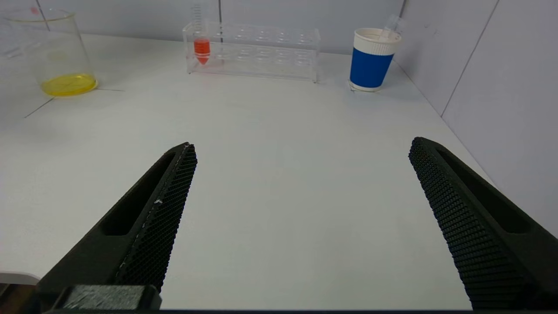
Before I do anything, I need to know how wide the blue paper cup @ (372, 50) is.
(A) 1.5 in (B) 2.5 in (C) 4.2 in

B

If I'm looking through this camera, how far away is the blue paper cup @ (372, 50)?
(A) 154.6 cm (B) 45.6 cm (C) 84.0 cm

B

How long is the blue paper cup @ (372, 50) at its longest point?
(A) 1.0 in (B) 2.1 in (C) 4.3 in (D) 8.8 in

C

